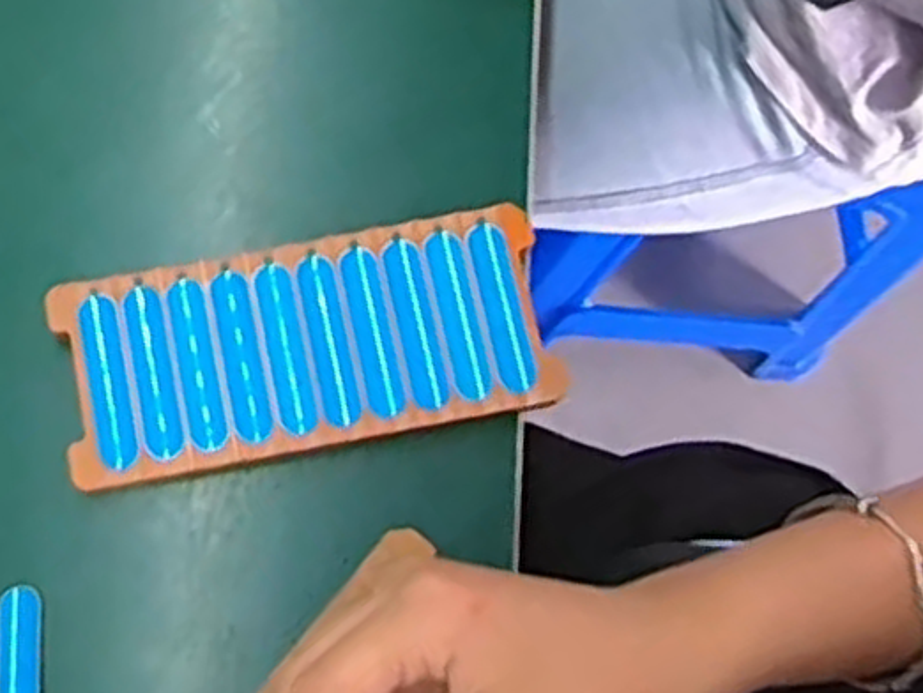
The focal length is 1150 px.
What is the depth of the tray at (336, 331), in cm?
41.7
